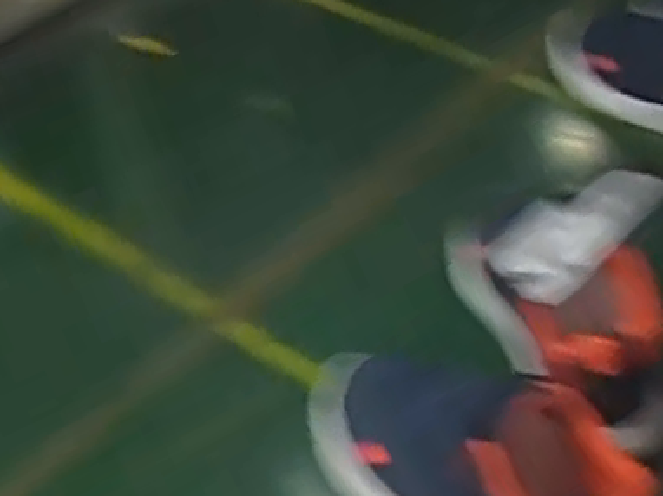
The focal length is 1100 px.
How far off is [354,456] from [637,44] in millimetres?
518

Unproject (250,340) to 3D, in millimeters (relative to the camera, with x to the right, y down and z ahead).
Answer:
(-53, 62, 740)

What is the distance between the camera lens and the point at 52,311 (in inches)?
33.80

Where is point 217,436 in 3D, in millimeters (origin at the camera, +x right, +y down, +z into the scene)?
(-84, 140, 831)

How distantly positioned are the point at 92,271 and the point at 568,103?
1.323ft

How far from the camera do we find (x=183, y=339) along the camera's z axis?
2.704 ft

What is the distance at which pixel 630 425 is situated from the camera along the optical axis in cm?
62.3

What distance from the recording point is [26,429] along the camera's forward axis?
33.75 inches

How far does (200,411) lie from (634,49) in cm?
48.8

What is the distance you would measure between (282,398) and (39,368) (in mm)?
194

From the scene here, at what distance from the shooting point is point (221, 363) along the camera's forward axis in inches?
32.47

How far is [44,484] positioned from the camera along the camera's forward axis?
852mm

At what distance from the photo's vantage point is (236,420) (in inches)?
32.52

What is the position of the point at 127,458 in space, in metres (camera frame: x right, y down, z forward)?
(-0.153, 0.159, 0.847)

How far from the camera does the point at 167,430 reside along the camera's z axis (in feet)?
2.756

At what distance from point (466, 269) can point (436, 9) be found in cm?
46.1

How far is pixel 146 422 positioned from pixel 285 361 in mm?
171

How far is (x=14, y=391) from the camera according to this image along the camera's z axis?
85.8cm
